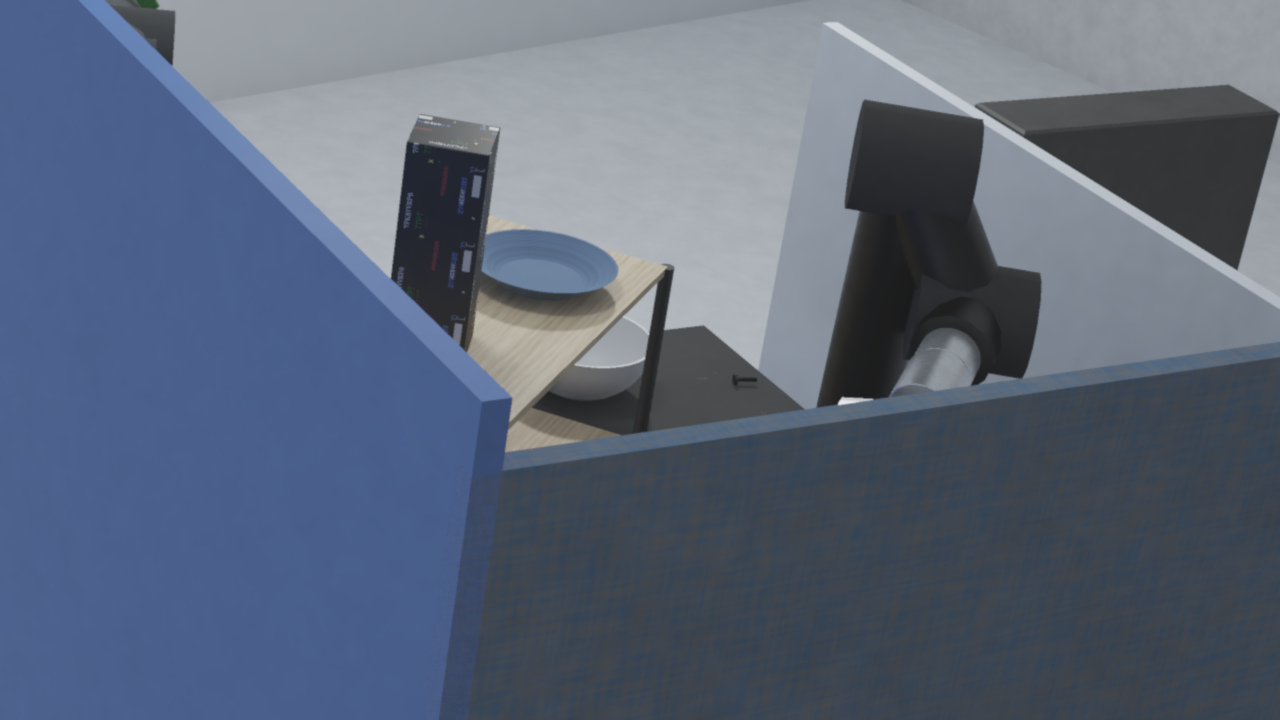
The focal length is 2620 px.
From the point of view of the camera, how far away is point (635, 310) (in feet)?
15.871

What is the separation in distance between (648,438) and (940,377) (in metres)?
0.626

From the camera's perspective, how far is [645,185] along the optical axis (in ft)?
17.709

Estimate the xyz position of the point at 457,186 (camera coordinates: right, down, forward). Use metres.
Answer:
(-0.162, -0.154, 2.326)

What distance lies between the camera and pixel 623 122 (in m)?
5.708

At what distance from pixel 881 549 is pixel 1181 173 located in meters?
2.179

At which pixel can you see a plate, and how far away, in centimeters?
(546, 264), 263.2 centimeters

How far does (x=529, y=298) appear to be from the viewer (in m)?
2.563

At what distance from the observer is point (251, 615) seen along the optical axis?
1.830m

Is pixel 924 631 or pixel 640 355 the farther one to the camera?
pixel 640 355

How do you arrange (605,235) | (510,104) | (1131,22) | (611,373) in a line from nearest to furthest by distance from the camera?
(611,373) < (605,235) < (510,104) < (1131,22)

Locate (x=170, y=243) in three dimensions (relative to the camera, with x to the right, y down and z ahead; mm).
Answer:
(-338, -84, 1886)

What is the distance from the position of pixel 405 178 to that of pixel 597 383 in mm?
536

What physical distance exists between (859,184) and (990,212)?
0.556 metres

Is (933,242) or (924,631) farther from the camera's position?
(933,242)

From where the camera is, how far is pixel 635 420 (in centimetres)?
275.6

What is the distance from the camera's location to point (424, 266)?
2361 mm

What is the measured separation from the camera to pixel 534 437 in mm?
2741
